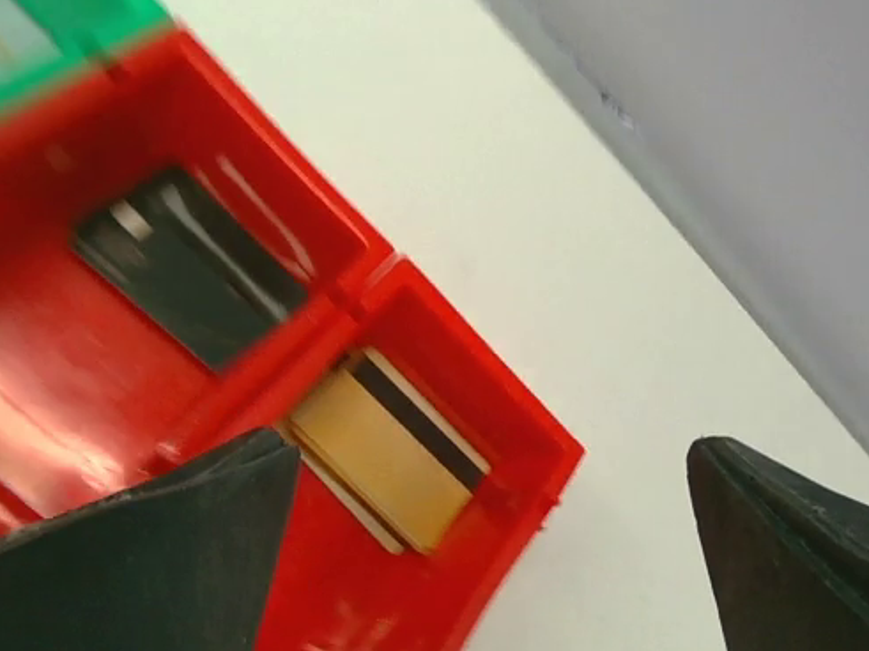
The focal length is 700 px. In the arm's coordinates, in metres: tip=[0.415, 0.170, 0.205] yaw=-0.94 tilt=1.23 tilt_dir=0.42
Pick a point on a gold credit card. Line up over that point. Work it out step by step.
Gold credit card: pixel (367, 421)
Going straight down, the gripper lands at: (275, 515)
Error right in the picture ≈ 0.034 m
Error up in the picture ≈ 0.043 m
Picture right, in the arm's axes = (cos(yaw), sin(yaw)) = (cos(-0.94), sin(-0.94)) = (0.590, -0.808)
Picture up, in the arm's axes = (-sin(yaw), cos(yaw)) = (0.808, 0.590)
Move = error right × picture right + error up × picture up = 0.034 × (0.590, -0.808) + 0.043 × (0.808, 0.590) = (0.055, -0.002) m
Goal = tip + move = (0.415, 0.170) + (0.055, -0.002) = (0.470, 0.168) m
Distance to move = √(0.055² + (-0.002)²) = 0.055 m
Already lined up (within 0.02 m)? 0.055 ≥ 0.02, so no
